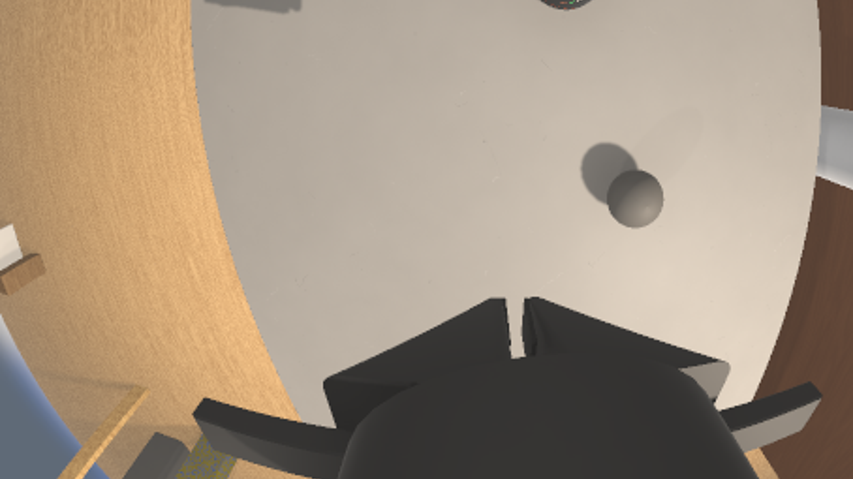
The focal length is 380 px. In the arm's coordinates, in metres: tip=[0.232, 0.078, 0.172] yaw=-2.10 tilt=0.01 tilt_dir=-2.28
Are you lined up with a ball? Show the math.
Ball: pixel (635, 198)
Where the gripper would land: (489, 166)
Offset right in the image ≈ 0.098 m
Offset up in the image ≈ -0.011 m
Image right, in the arm's axes = (cos(yaw), sin(yaw)) = (cos(-2.10), sin(-2.10)) = (-0.505, -0.863)
Image up, in the arm's axes = (-sin(yaw), cos(yaw)) = (0.863, -0.505)
Move = offset right × image right + offset up × image up = 0.098 × (-0.505, -0.863) + (-0.011) × (0.863, -0.505) = (-0.059, -0.079) m
Target = tip + move = (0.232, 0.078) + (-0.059, -0.079) = (0.173, -0.001) m
Distance to move = √((-0.059)² + (-0.079)²) = 0.099 m
Lined up (within 0.02 m)? 0.099 ≥ 0.02, so no
